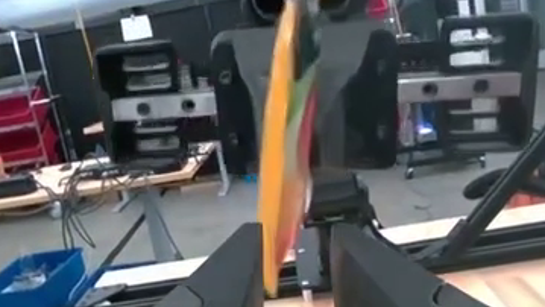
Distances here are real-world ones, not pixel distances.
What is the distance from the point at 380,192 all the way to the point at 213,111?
3.493 meters

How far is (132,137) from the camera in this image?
0.727ft

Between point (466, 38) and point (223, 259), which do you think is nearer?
point (223, 259)

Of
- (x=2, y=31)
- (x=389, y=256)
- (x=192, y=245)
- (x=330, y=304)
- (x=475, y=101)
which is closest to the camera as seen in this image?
(x=389, y=256)

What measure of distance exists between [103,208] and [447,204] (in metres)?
2.766

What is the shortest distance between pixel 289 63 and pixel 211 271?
5.1cm

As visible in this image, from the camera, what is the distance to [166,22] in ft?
13.861

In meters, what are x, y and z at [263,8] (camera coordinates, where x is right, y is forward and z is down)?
(-0.004, 0.223, -0.065)

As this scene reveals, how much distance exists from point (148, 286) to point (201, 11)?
12.469 feet

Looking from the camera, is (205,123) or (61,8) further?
(61,8)

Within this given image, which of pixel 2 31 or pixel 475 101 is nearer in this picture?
pixel 475 101

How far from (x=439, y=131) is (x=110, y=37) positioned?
456.2cm

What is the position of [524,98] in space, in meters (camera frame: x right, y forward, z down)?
(0.102, 0.203, -0.022)

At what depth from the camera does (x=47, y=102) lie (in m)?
4.231

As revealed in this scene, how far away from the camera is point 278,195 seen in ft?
0.366

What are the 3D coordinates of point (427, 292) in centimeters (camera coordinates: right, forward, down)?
(2.2, 7.2, 2.0)

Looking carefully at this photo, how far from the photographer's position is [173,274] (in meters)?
0.753

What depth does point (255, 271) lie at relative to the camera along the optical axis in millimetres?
83

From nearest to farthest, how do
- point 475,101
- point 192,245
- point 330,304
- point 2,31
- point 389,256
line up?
point 389,256 < point 475,101 < point 330,304 < point 192,245 < point 2,31

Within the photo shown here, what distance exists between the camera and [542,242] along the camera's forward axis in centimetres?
64.9

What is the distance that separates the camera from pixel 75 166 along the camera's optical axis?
2.295 m

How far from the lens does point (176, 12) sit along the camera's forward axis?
421.9 cm

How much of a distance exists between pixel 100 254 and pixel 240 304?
3.416 m
